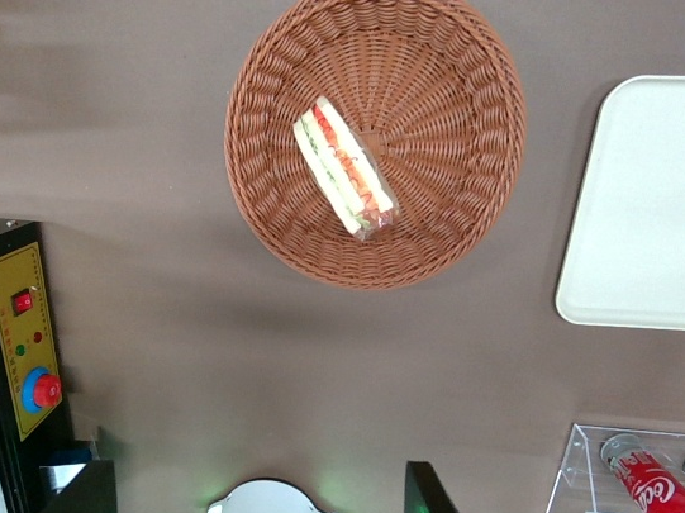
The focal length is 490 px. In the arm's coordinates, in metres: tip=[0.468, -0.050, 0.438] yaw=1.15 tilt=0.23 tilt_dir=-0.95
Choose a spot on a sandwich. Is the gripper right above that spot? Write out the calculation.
Sandwich: at (345, 167)
Going straight down, the gripper lands at: (330, 224)
Error right in the picture ≈ 0.017 m
Error up in the picture ≈ 0.069 m
Picture right, in the arm's axes = (cos(yaw), sin(yaw)) = (cos(1.15), sin(1.15)) = (0.408, 0.913)
Picture up, in the arm's axes = (-sin(yaw), cos(yaw)) = (-0.913, 0.408)
Move = error right × picture right + error up × picture up = 0.017 × (0.408, 0.913) + 0.069 × (-0.913, 0.408) = (-0.056, 0.044) m
Goal = tip + move = (0.468, -0.050) + (-0.056, 0.044) = (0.412, -0.006) m
Distance to move = √((-0.056)² + 0.044²) = 0.071 m
Lined up (within 0.02 m)? 0.071 ≥ 0.02, so no
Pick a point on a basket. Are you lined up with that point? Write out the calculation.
Basket: at (451, 191)
Going straight down, the gripper lands at: (330, 224)
Error right in the picture ≈ 0.131 m
Error up in the picture ≈ 0.038 m
Picture right, in the arm's axes = (cos(yaw), sin(yaw)) = (cos(1.15), sin(1.15)) = (0.408, 0.913)
Picture up, in the arm's axes = (-sin(yaw), cos(yaw)) = (-0.913, 0.408)
Move = error right × picture right + error up × picture up = 0.131 × (0.408, 0.913) + 0.038 × (-0.913, 0.408) = (0.019, 0.135) m
Goal = tip + move = (0.468, -0.050) + (0.019, 0.135) = (0.487, 0.085) m
Distance to move = √(0.019² + 0.135²) = 0.136 m
Lined up (within 0.02 m)? 0.136 ≥ 0.02, so no
